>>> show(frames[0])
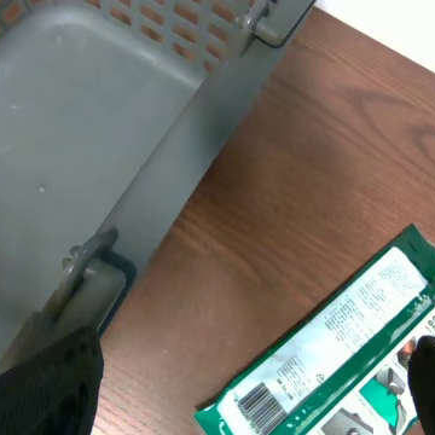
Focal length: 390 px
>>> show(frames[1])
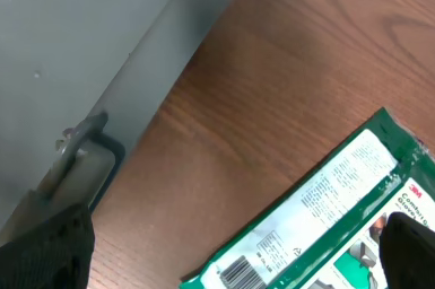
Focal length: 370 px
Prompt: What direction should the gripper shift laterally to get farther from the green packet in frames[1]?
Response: Left

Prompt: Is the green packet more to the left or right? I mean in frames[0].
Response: Right

